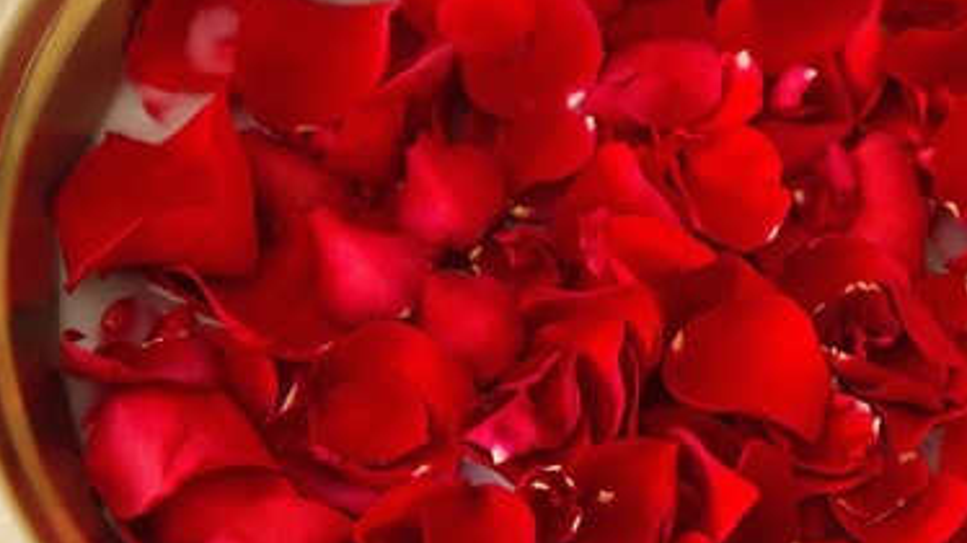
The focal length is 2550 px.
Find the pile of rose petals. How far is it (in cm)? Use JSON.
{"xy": [598, 301], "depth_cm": 59.9}
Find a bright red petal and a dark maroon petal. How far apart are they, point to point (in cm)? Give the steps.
Bright red petal: at (164, 443), depth: about 58.5 cm
Dark maroon petal: at (161, 202), depth: about 60.8 cm
Offset in the image plane: about 5.6 cm
Depth offset = 60.8 - 58.5 = 2.3 cm
Total distance = sqrt(offset in the image plane^2 + depth offset^2) = sqrt(5.6^2 + 2.3^2) = 6.1 cm
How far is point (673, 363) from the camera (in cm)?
60.6
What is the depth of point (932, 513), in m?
0.600
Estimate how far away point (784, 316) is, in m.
0.604
